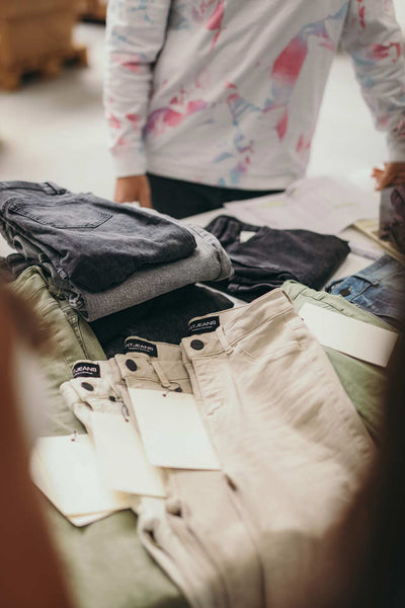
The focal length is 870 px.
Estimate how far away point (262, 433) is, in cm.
131.9
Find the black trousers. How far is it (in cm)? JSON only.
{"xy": [193, 196], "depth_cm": 209.8}
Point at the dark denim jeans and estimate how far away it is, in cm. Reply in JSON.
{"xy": [275, 256], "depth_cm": 180.2}
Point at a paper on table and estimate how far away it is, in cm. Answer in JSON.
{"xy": [310, 206], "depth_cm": 208.1}
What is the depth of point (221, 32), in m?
1.869
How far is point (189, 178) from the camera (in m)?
2.060
